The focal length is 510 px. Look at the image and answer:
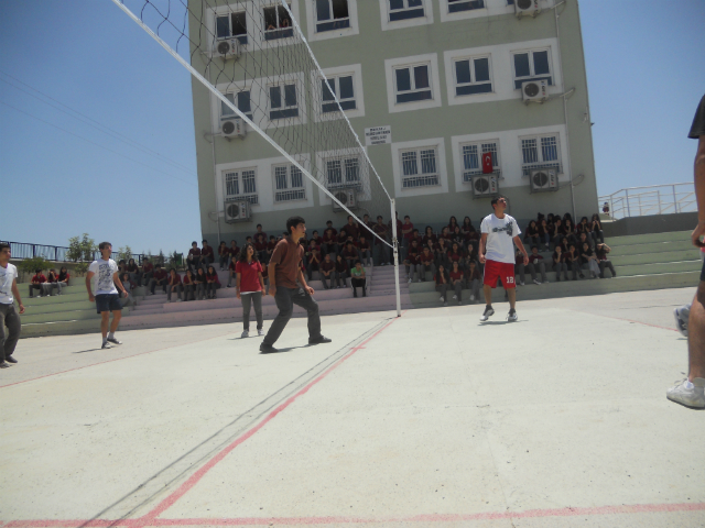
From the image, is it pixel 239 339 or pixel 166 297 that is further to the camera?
pixel 166 297

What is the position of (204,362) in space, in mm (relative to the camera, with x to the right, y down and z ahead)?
(-1604, 1068, 5480)

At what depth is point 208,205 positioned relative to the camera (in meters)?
20.9

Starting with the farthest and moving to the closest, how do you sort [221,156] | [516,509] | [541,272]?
[221,156], [541,272], [516,509]

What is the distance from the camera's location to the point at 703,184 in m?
2.44

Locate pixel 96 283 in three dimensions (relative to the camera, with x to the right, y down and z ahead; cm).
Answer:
(-444, 33, 877)

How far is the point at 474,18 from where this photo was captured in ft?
63.4

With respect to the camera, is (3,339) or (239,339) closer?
(3,339)

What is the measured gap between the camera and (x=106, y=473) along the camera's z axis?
230cm

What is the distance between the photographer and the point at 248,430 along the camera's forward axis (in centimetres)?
274

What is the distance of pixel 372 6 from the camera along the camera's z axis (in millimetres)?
19922

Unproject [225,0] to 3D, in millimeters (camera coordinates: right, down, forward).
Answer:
(-4726, -9799, 18797)

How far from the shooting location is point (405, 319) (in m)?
9.87

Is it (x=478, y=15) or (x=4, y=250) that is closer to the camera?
(x=4, y=250)

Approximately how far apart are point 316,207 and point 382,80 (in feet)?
18.2

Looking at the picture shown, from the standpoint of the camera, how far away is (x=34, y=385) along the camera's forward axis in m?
4.71

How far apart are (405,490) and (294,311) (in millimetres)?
13882

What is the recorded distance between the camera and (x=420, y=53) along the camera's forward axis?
64.1ft

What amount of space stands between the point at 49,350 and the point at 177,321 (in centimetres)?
611

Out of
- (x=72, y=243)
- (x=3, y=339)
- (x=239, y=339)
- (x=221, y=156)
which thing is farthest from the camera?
(x=72, y=243)

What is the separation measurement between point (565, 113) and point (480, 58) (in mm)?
3830

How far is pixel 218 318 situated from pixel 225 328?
3335 mm

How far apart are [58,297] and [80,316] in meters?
1.90
